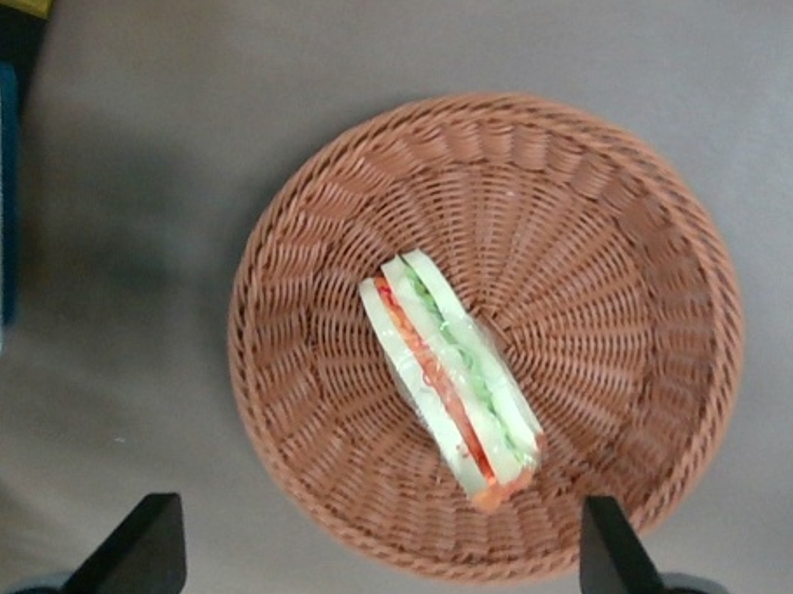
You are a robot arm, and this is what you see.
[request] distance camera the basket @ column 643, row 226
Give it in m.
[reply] 0.394 m.
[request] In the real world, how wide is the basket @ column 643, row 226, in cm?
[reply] 29.1 cm.
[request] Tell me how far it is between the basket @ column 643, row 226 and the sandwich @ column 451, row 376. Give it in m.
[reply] 0.144 m.
